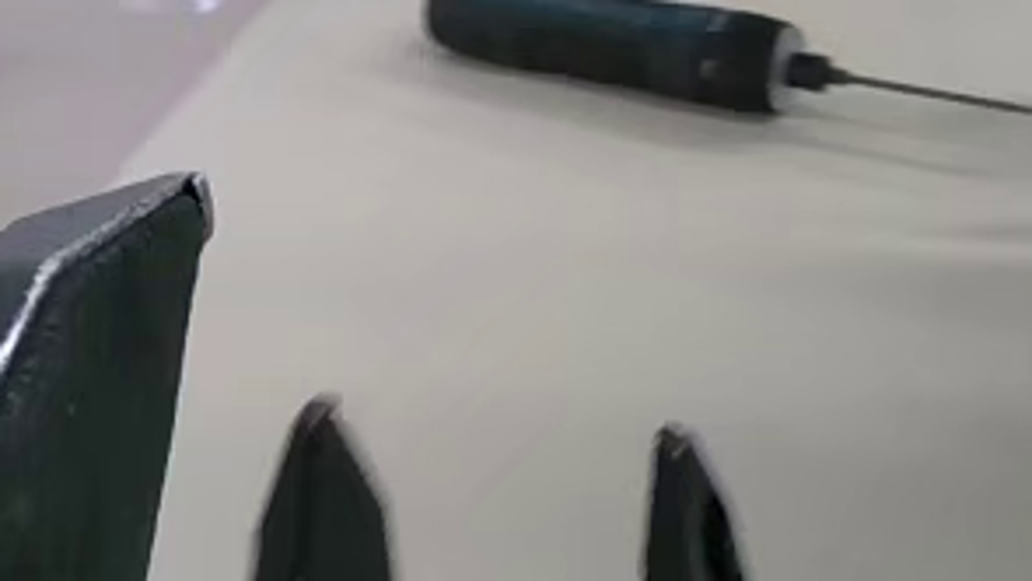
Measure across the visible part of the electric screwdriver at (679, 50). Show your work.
Physical size ~ 25.7 cm
Edges: (430, 9), (1030, 110)
Size in the image = sqrt((1030 - 430)**2 + (110 - 9)**2) = 608 px
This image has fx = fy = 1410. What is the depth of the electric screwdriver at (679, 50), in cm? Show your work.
Distance = focal length * physical size / size in the image = 1410 * 25.7 / 608 = 59.6 cm
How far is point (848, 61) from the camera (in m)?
0.610
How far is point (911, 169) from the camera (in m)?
0.514
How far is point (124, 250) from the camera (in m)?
0.084
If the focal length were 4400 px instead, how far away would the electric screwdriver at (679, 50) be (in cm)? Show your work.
Distance = focal length * physical size / size in the image = 4400 * 25.7 / 608 = 186.0 cm
